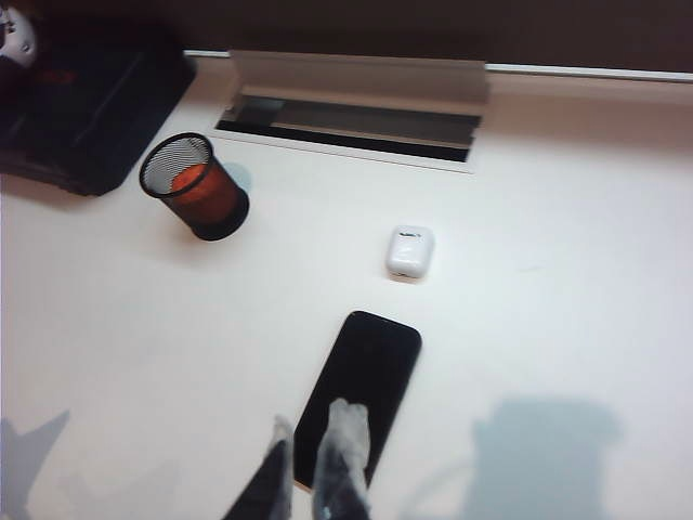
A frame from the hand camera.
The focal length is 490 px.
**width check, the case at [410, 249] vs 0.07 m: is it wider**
no

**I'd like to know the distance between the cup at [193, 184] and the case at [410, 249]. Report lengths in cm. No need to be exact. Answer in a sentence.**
Taking depth into account, the cup at [193, 184] and the case at [410, 249] are 24 cm apart.

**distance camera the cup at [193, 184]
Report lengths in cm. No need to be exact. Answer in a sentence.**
In this image, the depth of the cup at [193, 184] is roughly 53 cm.

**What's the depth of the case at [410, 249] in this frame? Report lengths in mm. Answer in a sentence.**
The depth of the case at [410, 249] is 503 mm.

